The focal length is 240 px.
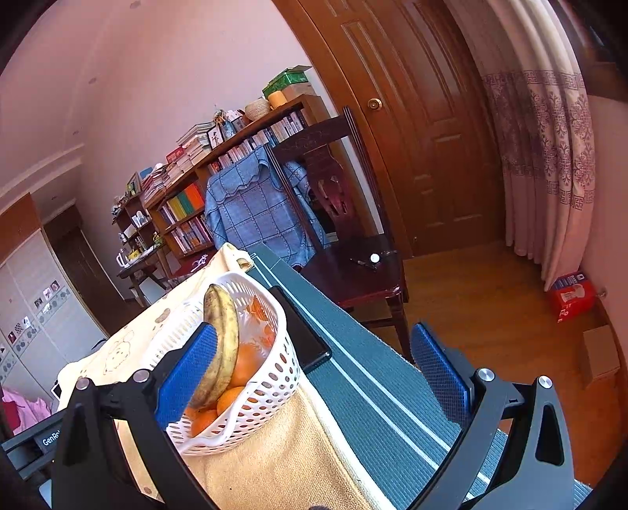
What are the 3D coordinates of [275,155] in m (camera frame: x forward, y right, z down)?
(0.987, -0.168, -0.435)

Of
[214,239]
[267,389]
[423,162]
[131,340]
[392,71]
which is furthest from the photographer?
[214,239]

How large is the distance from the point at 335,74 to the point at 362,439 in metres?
1.387

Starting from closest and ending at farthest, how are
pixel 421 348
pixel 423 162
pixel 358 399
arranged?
pixel 421 348 < pixel 358 399 < pixel 423 162

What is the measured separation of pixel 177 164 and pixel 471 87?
1806 millimetres

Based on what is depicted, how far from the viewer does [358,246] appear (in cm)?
98.7

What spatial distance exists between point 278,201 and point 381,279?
60.8cm

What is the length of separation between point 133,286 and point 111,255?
1659mm

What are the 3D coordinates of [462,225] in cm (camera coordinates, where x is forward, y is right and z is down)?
(123.2, 87.6, -17.4)

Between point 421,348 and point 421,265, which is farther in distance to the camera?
point 421,265

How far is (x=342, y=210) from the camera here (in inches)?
40.98

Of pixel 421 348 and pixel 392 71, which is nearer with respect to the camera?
pixel 421 348

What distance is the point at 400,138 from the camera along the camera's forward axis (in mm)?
1108

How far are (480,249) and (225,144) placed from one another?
160.2 cm

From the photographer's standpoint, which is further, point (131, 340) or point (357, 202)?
point (357, 202)

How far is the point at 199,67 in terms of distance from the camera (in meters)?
1.133

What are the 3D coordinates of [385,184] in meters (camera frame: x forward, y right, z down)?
(1.278, 0.402, -0.395)

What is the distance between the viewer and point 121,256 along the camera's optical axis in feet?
6.454

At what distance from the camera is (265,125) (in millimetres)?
1110

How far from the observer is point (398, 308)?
0.740 metres

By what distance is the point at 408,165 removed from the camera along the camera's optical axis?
1174 millimetres

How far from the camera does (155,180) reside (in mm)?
1490

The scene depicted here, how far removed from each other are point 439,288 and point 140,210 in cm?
275.0
